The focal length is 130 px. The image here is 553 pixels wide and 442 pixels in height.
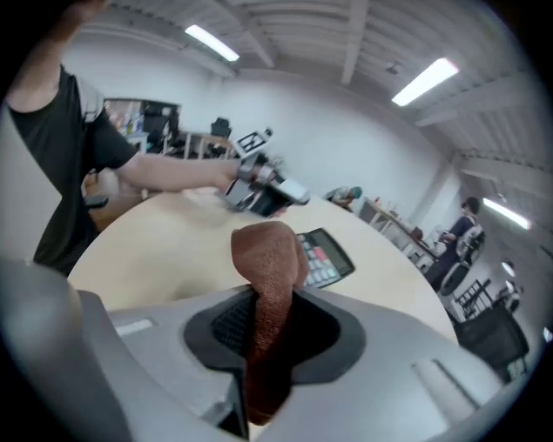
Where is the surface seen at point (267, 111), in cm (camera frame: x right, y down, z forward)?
(-21.6, -269.2, 267.8)

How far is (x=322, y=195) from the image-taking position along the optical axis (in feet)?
10.01

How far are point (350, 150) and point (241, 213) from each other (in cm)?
312.7

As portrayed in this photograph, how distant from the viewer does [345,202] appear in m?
2.19

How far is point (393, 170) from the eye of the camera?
2238mm

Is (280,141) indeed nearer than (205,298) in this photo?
No

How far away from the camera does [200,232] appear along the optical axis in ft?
0.73

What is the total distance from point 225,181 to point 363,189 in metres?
3.25

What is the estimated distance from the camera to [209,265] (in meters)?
0.18

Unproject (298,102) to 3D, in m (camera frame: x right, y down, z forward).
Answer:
(0.495, -2.724, 2.375)

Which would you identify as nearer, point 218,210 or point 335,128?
point 218,210

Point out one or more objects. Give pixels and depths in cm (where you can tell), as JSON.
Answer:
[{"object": "calculator", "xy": [327, 257]}, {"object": "cloth", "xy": [268, 277], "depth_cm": 8.9}]

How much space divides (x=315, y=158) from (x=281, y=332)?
3224 mm

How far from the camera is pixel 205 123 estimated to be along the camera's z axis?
3.27 metres

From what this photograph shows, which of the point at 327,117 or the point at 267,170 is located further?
the point at 327,117

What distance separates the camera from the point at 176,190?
0.28 metres

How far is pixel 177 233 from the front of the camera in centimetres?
20.1

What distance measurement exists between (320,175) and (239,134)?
240.0 cm
